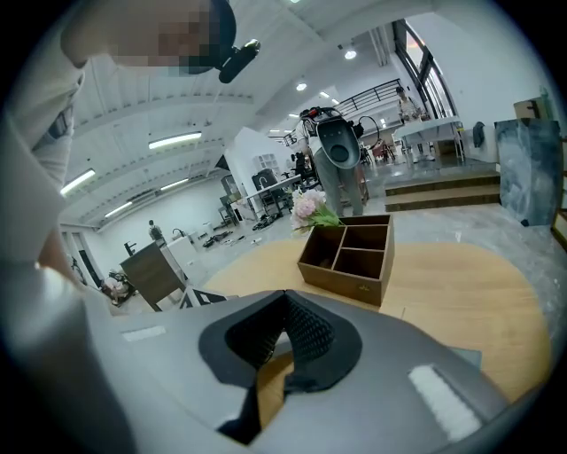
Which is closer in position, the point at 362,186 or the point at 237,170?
the point at 362,186

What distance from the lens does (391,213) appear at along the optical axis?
4.136ft

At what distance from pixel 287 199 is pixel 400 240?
8.039 ft

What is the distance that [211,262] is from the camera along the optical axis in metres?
2.056

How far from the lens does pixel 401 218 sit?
1.098 metres

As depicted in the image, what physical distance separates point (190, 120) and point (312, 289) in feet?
11.494

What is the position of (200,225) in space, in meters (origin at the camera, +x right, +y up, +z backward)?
(-3.204, -0.005, -4.547)

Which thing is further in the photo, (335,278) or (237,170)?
(237,170)

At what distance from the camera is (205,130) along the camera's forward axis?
8.587ft

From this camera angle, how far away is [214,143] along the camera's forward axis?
3.338 meters

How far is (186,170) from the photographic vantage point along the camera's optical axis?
3.940 m

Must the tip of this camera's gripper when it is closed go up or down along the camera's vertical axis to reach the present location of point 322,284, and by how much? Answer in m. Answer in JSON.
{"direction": "down", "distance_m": 0.081}

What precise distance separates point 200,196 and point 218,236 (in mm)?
2299

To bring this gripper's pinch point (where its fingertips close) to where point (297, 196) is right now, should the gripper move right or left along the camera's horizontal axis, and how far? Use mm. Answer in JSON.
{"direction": "right", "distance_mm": 35}

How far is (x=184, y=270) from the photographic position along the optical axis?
2.224 meters

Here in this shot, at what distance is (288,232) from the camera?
6.690 ft

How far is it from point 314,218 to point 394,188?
176.6 cm

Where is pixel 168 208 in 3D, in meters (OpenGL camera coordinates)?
(-4.343, 0.622, -4.019)

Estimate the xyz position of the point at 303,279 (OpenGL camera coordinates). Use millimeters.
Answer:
(48, -146, -343)

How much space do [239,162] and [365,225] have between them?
14.172 ft

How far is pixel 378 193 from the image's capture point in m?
1.797

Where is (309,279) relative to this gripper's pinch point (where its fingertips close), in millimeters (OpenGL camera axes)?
(66, -80, -205)

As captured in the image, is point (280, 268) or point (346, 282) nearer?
point (346, 282)

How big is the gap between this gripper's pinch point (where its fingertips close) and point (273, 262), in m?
0.398

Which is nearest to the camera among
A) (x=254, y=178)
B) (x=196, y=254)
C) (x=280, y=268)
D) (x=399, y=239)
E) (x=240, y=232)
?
(x=280, y=268)

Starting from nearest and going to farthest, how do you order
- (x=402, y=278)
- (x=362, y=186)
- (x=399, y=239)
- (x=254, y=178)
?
(x=402, y=278) < (x=399, y=239) < (x=362, y=186) < (x=254, y=178)

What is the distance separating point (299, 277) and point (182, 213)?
18.211 ft
